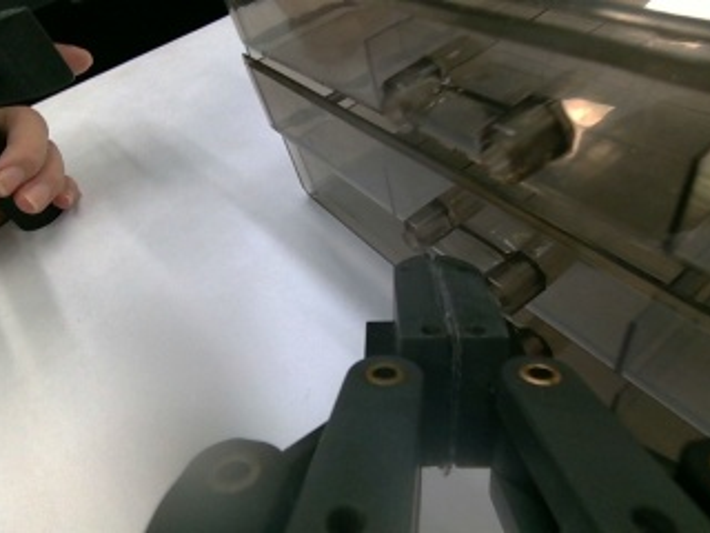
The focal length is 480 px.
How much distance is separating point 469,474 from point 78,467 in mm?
123

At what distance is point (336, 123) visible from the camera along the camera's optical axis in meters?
0.141

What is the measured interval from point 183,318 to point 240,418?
0.054 meters

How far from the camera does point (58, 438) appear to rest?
169mm

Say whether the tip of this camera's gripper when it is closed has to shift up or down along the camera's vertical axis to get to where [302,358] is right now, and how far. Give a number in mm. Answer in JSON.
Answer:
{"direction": "down", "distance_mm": 24}

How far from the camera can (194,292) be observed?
0.651 ft

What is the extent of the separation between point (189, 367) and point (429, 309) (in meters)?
0.119

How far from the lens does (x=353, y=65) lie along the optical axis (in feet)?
0.354

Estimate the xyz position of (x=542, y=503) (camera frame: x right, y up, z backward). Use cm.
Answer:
(2.3, -2.9, -5.8)

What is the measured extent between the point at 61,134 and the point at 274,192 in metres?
0.197

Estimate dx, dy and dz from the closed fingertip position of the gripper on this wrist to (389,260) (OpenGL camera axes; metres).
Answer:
(-0.004, 0.008, -0.069)

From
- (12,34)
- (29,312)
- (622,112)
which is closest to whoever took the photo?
(622,112)

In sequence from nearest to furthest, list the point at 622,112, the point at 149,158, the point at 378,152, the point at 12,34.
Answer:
the point at 622,112 < the point at 378,152 < the point at 12,34 < the point at 149,158

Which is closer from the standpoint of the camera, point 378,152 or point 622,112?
point 622,112

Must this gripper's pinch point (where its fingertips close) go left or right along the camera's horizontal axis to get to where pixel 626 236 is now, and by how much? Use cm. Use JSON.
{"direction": "right", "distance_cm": 1.9}

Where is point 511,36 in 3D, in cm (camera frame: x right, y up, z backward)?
(2.4, 3.6, -7.3)

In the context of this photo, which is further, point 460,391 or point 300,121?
point 300,121

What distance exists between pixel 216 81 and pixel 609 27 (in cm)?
30.7

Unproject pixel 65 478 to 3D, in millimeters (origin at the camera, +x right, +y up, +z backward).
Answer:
(-91, -67, -158)

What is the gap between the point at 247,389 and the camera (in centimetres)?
16.1

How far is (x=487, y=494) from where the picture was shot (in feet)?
0.397

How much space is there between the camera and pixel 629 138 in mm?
65

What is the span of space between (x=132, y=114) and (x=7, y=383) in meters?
0.197

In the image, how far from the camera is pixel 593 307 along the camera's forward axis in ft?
0.247

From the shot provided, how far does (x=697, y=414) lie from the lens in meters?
0.067

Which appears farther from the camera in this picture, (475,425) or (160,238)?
(160,238)

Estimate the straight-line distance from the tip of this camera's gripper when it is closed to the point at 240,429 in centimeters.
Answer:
7.9
